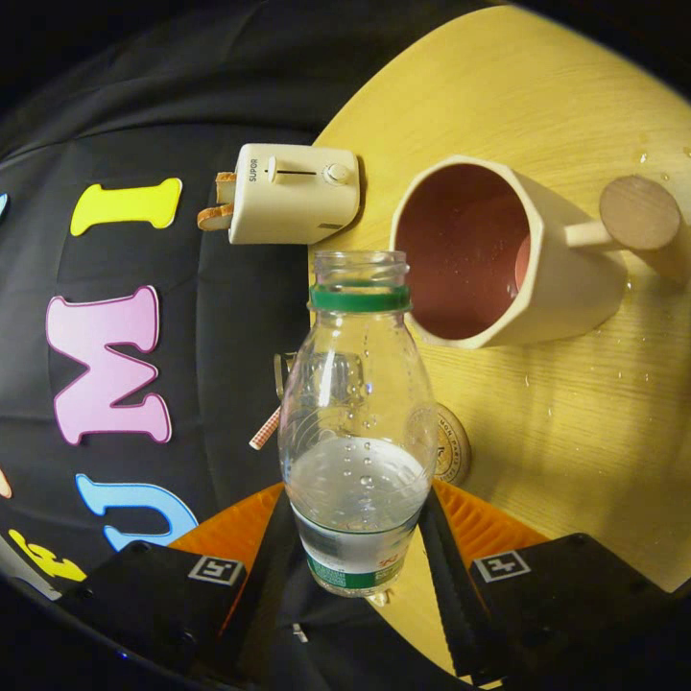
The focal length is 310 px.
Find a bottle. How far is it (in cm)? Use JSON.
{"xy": [359, 418], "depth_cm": 9.2}
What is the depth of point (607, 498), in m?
0.12
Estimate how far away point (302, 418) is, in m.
0.10
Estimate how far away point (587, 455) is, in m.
0.14
